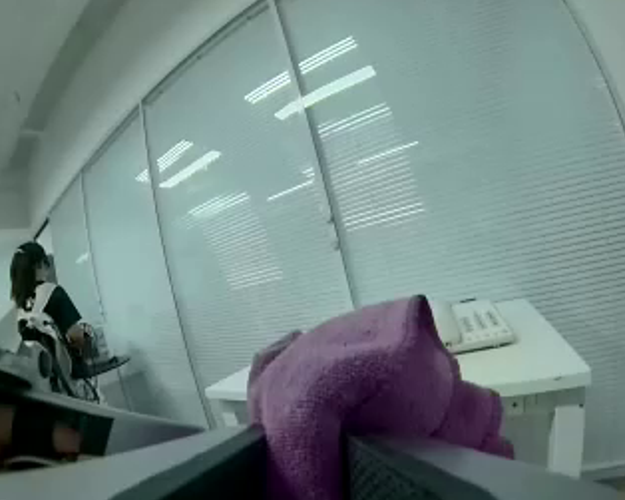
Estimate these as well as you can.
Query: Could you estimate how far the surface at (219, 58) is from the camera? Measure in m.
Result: Approximately 1.47m.
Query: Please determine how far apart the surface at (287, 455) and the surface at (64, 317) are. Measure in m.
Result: Approximately 1.74m.
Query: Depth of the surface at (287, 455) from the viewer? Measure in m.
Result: Approximately 0.09m.
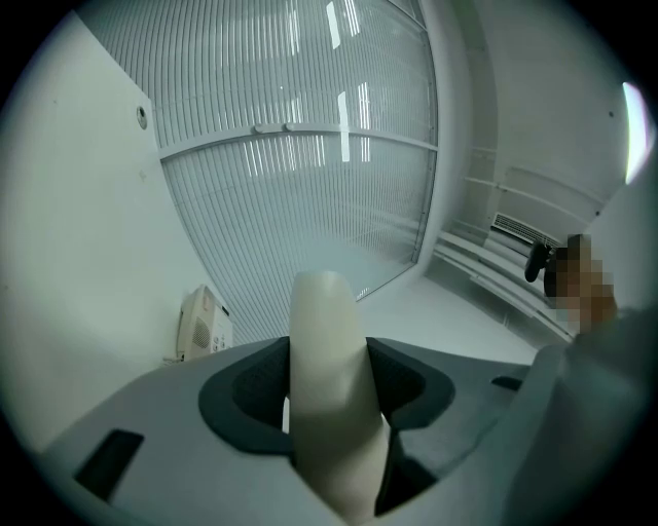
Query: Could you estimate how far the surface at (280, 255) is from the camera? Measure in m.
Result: Approximately 0.69m.
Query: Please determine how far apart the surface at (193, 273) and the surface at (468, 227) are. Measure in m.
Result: Approximately 2.63m.
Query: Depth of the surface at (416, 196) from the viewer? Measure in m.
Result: Approximately 1.08m.
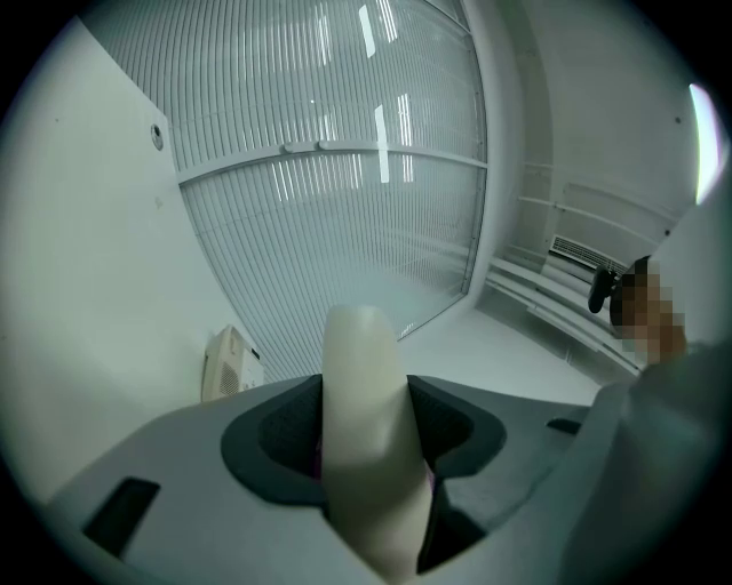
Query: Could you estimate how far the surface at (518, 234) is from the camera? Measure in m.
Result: Approximately 1.69m.
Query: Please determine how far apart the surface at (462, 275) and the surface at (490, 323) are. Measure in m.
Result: Approximately 0.68m.
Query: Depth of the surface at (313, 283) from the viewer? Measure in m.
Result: Approximately 0.68m.
